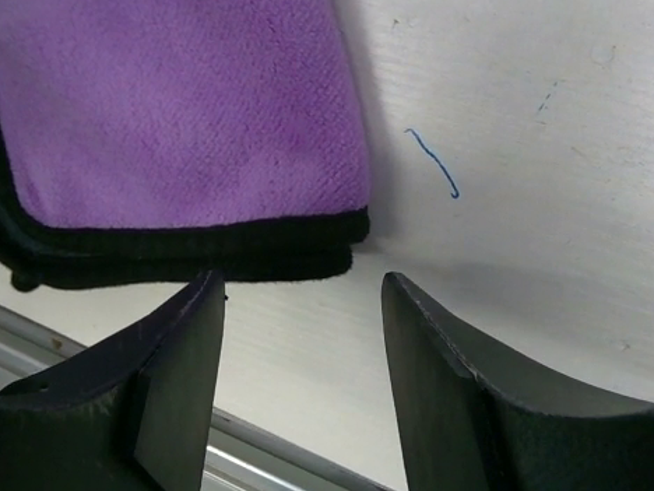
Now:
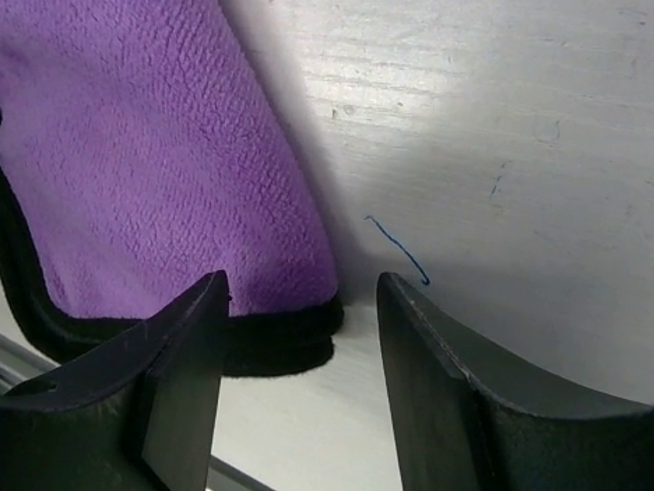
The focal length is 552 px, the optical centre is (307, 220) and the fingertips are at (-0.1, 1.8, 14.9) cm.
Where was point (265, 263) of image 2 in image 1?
[301, 168]
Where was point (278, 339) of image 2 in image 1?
[314, 240]
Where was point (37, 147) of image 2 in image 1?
[41, 30]
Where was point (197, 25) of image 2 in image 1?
out of view
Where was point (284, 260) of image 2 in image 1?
[327, 164]
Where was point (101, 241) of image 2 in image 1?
[110, 138]
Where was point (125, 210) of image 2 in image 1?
[145, 106]
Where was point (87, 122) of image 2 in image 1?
[112, 7]
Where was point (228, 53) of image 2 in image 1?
out of view
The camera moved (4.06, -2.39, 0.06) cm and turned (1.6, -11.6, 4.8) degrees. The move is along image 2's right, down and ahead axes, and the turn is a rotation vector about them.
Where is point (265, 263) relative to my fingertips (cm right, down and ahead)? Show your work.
Match in image 1: (301, 168)
Lens distortion: small
Without the rotation = (301, 168) rotated by (-1.6, 11.6, -4.8) degrees = (410, 179)
Shift in x = 410 - 265 = 145 px
Pixels from centre = 410 - 307 = 103 px
Depth = (focal length · move right - pixels from centre · move ahead) / shift = (552 · 4.06 - 103 · 0.06) / 145 = (2241.12 - 6.18) / 145 = 2234.94 / 145 = 15.4 cm
Right of the camera = (x - centre x) · depth / focal length = (265 - 307) · 15.4 / 552 = -1.2 cm
Down from the camera = (y - centre y) · depth / focal length = (263 - 220) · 15.4 / 552 = 1.2 cm
Offset = (right, down, depth) - fingertips = (-1.2, 1.2, 15.4) - (-0.1, 1.8, 14.9) = (-1.1, -0.6, 0.5) cm
Between the fingers? maybe
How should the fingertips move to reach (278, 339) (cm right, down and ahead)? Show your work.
Match in image 1: (314, 240)
Lens distortion: small
Without the rotation = (314, 240) rotated by (-1.6, 11.6, -4.8) degrees = (430, 251)
Shift in x = 430 - 278 = 152 px
Pixels from centre = 430 - 307 = 123 px
Depth = (focal length · move right - pixels from centre · move ahead) / shift = (552 · 4.06 - 123 · 0.06) / 152 = (2241.12 - 7.38) / 152 = 2233.74 / 152 = 14.7 cm
Right of the camera = (x - centre x) · depth / focal length = (278 - 307) · 14.7 / 552 = -0.8 cm
Down from the camera = (y - centre y) · depth / focal length = (339 - 220) · 14.7 / 552 = 3.2 cm
Offset = (right, down, depth) - fingertips = (-0.8, 3.2, 14.7) - (-0.1, 1.8, 14.9) = (-0.7, 1.4, -0.2) cm
Between the fingers? yes
